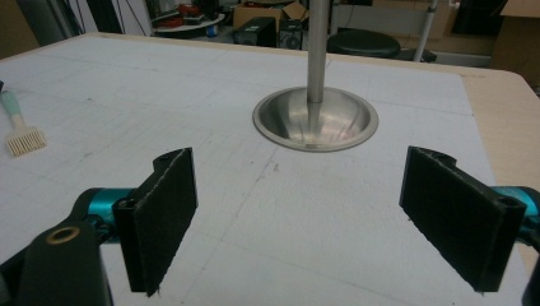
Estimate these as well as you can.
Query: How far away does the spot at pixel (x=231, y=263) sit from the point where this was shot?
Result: about 0.19m
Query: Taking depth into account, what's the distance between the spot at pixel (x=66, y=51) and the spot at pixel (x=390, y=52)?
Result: about 1.06m
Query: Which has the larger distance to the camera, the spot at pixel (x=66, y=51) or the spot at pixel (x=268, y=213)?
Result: the spot at pixel (x=66, y=51)
